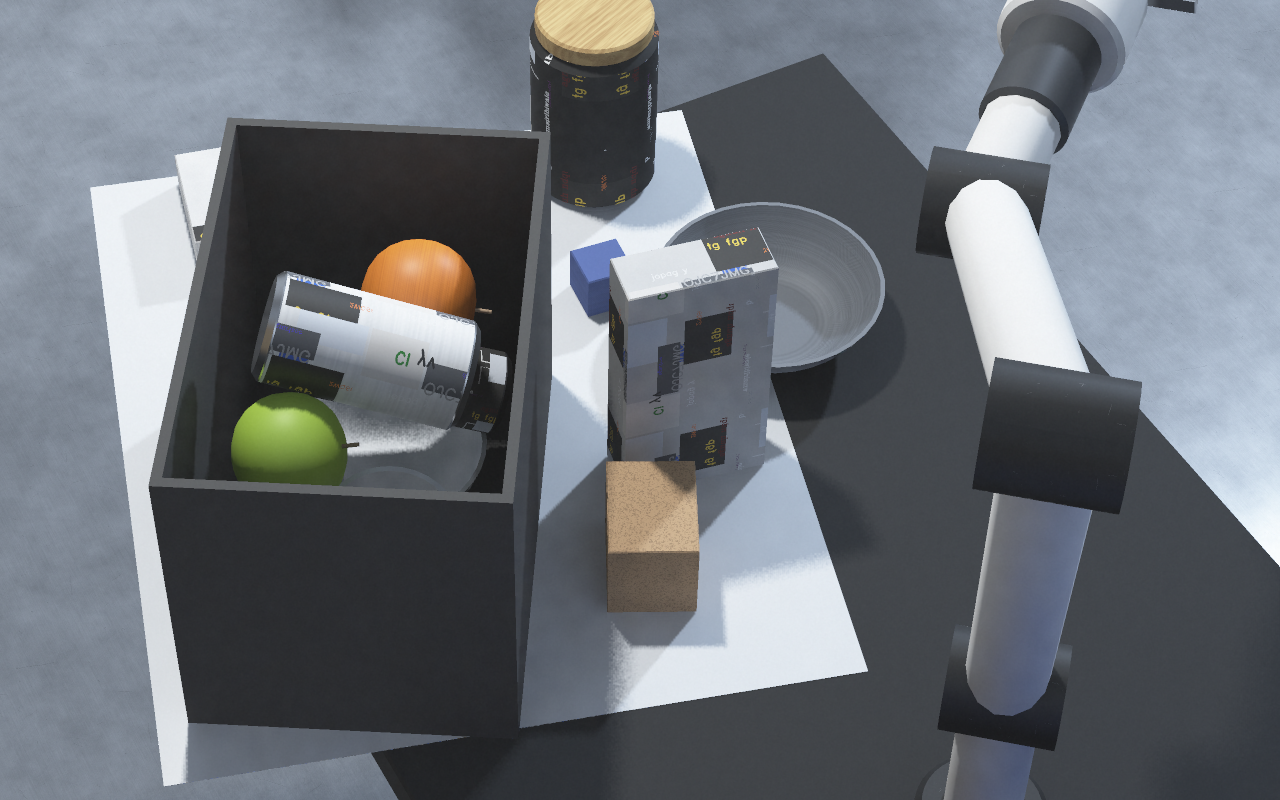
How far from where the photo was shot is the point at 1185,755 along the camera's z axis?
1.719 meters

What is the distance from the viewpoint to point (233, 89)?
3.151m

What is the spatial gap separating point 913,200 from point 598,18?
272mm

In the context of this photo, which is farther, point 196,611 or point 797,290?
point 797,290

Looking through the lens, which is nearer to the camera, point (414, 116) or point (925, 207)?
point (925, 207)

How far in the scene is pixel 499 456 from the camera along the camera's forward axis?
186.6cm

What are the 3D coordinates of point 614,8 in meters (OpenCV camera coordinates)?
(-0.017, -0.268, 1.949)

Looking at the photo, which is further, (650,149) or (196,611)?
(650,149)

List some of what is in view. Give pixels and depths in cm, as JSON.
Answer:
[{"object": "can", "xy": [366, 350], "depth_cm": 162.4}]

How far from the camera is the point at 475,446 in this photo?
1.835 meters

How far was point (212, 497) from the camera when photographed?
156.4 cm

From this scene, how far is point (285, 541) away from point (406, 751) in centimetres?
18.9

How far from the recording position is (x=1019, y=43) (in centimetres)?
162.1

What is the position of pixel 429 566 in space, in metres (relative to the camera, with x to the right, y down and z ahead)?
(-0.118, 0.093, 1.599)

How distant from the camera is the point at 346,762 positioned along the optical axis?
8.362 ft

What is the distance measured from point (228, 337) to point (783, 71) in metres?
0.556

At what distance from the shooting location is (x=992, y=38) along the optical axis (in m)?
3.232

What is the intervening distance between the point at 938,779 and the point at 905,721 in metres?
0.076
